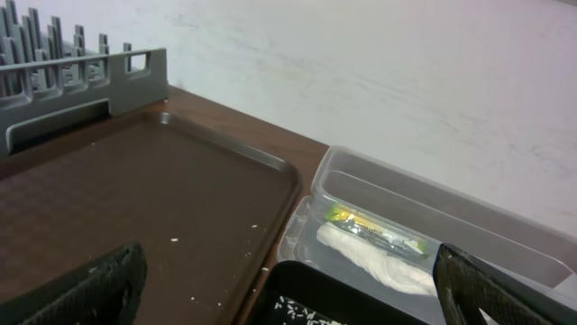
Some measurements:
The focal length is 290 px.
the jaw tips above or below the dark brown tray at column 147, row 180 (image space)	below
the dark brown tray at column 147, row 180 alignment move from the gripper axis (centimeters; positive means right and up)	[-18, -10]
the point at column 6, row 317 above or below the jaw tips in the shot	below
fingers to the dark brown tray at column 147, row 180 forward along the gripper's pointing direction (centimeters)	25
